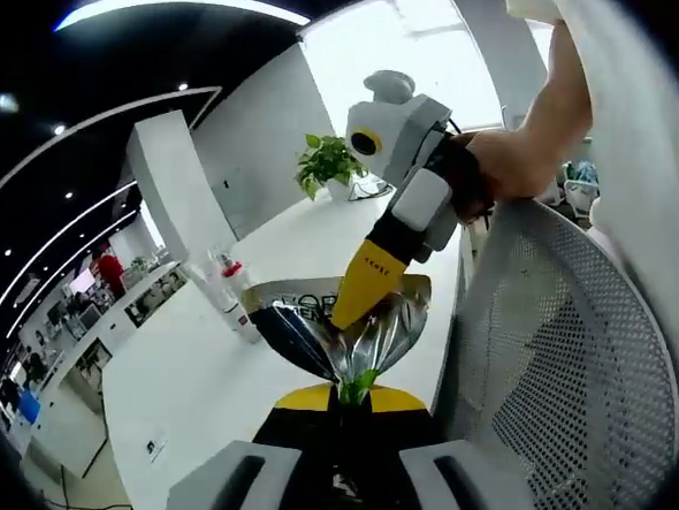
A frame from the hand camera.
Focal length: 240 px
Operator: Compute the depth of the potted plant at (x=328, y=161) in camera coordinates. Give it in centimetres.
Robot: 110.7 centimetres
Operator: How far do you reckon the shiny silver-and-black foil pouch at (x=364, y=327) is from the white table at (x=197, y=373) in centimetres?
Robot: 42.9 centimetres
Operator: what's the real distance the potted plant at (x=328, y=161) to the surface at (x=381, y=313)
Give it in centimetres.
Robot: 109.8 centimetres
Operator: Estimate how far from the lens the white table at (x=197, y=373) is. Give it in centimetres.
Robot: 37.1 centimetres
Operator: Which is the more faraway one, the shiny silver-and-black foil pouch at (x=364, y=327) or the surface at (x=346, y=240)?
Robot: The surface at (x=346, y=240)
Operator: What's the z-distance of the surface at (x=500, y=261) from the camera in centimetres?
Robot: 19.0 centimetres
